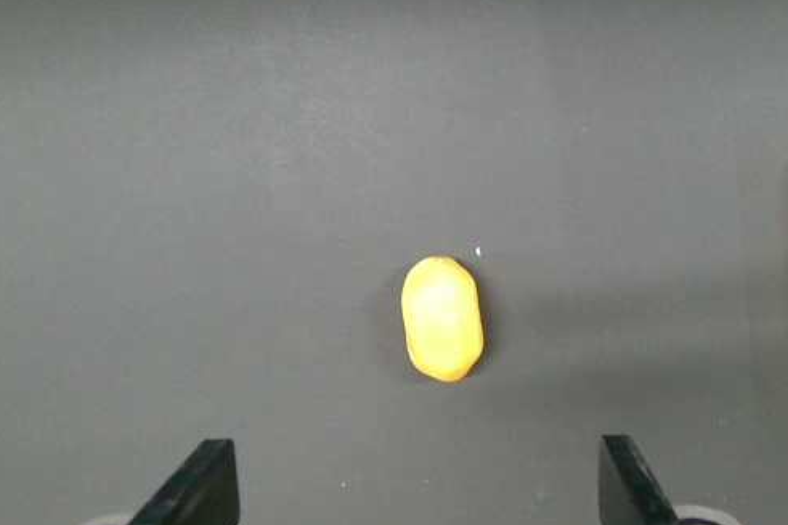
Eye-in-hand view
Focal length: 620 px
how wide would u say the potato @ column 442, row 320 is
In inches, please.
I'd say 2.2 inches.
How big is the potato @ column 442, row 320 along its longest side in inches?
3.7 inches or so.
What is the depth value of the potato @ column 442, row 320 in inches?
About 17.4 inches.
